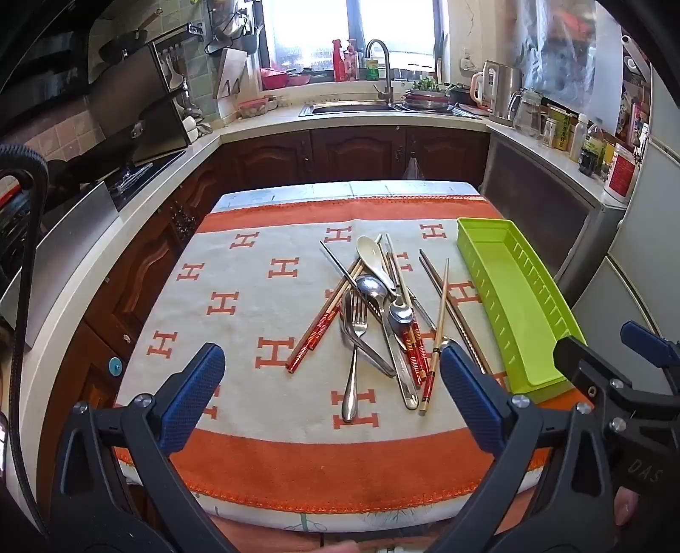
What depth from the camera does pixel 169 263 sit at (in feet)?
1.913

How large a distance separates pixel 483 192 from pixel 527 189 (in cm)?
30.3

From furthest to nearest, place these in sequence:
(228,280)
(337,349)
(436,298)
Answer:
(228,280) → (436,298) → (337,349)

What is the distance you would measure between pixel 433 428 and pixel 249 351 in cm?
23.2

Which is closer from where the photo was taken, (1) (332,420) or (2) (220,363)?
(2) (220,363)

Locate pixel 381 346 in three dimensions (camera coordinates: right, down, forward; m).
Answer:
(0.057, 0.095, 0.296)

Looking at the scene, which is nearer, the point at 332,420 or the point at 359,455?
the point at 359,455

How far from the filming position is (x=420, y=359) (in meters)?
0.273

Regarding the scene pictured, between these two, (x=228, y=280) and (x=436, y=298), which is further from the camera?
(x=228, y=280)

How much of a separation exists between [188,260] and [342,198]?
354 millimetres

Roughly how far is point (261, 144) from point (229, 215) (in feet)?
1.636

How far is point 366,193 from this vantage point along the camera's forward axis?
585mm

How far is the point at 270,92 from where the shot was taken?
3.945ft

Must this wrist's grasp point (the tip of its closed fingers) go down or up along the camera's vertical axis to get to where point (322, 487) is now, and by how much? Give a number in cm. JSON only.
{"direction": "down", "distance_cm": 17.2}

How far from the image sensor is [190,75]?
0.791m

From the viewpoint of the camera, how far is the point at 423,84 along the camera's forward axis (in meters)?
0.930

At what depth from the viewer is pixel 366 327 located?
317 mm

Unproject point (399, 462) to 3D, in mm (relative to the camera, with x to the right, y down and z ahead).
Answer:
(63, 188, 193)

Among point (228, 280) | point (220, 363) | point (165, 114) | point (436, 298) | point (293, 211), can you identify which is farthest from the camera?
point (165, 114)

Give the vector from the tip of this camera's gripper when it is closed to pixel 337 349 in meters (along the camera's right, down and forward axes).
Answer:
(0.005, 0.064, 0.168)

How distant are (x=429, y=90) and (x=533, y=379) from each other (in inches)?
46.87

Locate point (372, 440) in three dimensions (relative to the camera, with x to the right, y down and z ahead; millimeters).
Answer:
(38, 172, 214)

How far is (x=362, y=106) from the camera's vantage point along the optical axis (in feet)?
3.578

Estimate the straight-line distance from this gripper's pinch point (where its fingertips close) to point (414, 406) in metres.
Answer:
0.176

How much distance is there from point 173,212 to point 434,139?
0.967m

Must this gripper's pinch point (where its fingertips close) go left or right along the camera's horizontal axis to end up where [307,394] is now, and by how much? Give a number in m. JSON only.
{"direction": "left", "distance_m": 0.027}

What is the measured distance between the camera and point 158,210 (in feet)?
1.738
